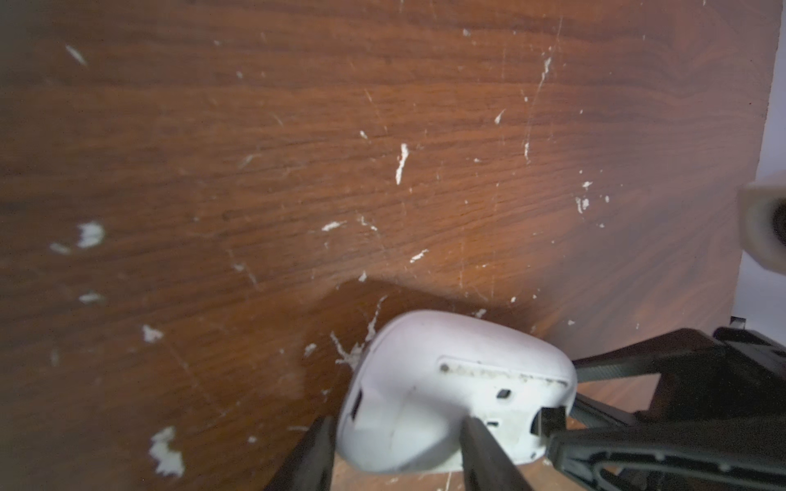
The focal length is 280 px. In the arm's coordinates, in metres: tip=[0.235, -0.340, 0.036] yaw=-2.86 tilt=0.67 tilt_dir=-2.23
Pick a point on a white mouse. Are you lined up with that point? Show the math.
White mouse: pixel (443, 367)
Spot straight below the gripper: (393, 415)
Offset right in the picture ≈ 0.013 m
Offset up in the picture ≈ 0.016 m
Picture right, in the arm's axes = (cos(yaw), sin(yaw)) = (cos(-2.86), sin(-2.86)) = (-0.961, -0.278)
Picture up, in the arm's axes = (-sin(yaw), cos(yaw)) = (0.278, -0.961)
Move = offset right × picture right + offset up × picture up = 0.013 × (-0.961, -0.278) + 0.016 × (0.278, -0.961) = (-0.008, -0.019) m
Goal = tip + move = (0.235, -0.340) + (-0.008, -0.019) = (0.227, -0.359) m
Length of the move = √((-0.008)² + (-0.019)²) = 0.021 m
Lined up (within 0.02 m)? 0.021 ≥ 0.02, so no
